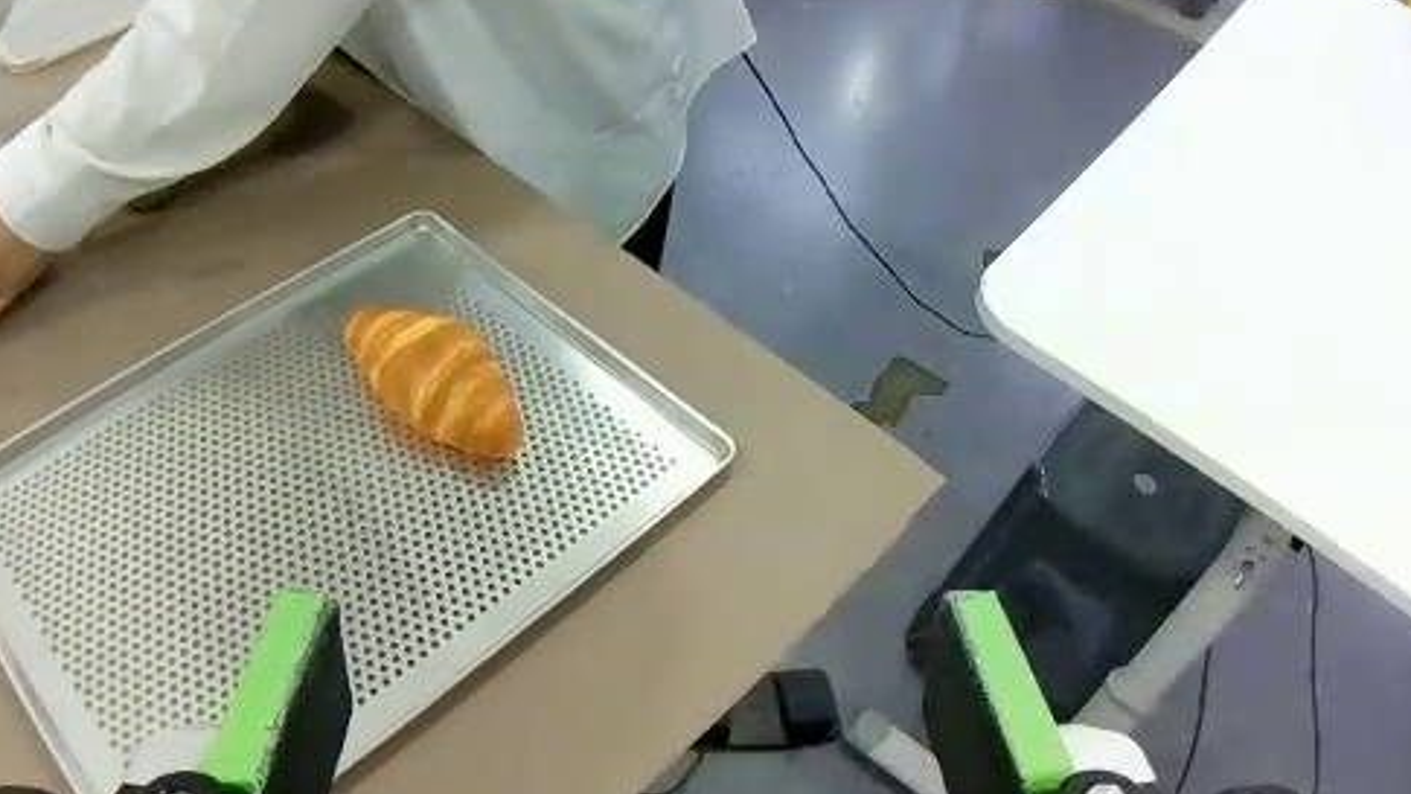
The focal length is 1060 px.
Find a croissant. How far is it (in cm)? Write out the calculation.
Pixel: (440, 379)
Endpoints: (386, 418), (490, 349)
Size in pixels = sqrt((490 - 386)^2 + (418 - 349)^2) = 125 px
Real size: about 7.5 cm
Distance = focal length * real size / size in pixels = 1060 * 7.5 / 125 = 63.6 cm
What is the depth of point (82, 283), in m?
0.69
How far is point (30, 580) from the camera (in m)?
0.52
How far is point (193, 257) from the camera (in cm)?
71.9
